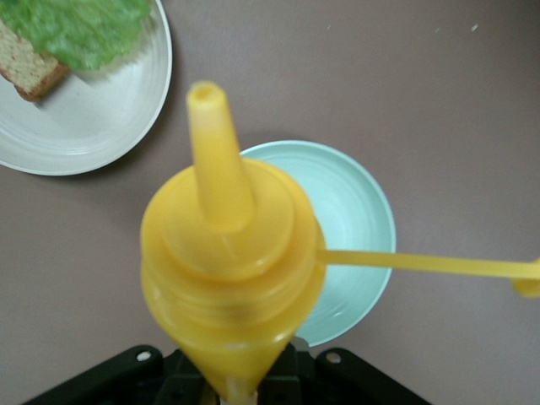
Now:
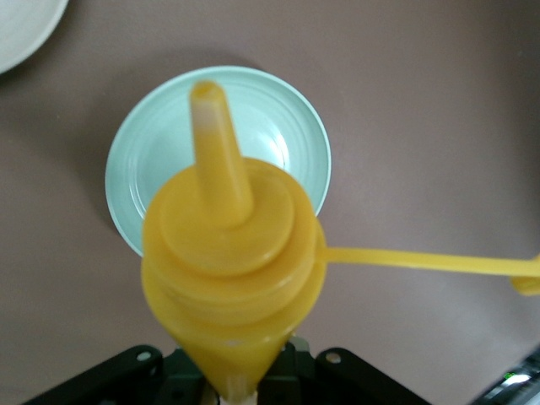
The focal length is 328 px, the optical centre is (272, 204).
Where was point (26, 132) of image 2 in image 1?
[131, 200]
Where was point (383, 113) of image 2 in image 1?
[453, 180]
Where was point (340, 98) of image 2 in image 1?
[402, 166]
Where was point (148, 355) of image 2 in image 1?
on the gripper
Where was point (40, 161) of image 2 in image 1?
[137, 223]
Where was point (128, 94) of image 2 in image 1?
hidden
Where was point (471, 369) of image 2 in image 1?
out of view
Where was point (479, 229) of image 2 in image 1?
out of view
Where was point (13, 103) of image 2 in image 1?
[126, 178]
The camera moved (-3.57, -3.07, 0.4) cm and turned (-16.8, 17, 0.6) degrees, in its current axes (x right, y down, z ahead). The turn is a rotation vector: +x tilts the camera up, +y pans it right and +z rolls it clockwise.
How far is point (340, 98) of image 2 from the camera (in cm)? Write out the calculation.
In image 1: (402, 166)
Lens distortion: small
Without the rotation = (402, 166) rotated by (16.8, -17, -0.6) degrees = (303, 67)
Parallax in x = 303 − 340 = -37 px
Pixels from centre = 303 − 272 = 31 px
Depth = (focal length × move right − pixels from centre × move ahead) / parallax = (328 × (-3.57) − 31 × 0.4) / (-37) = (-1170.96 − 12.4) / (-37) = -1183.36 / (-37) = 32.0 cm
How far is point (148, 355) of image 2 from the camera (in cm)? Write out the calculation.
In image 1: it moves with the camera, so can't triangulate
Estimated depth ≈ 11.0 cm
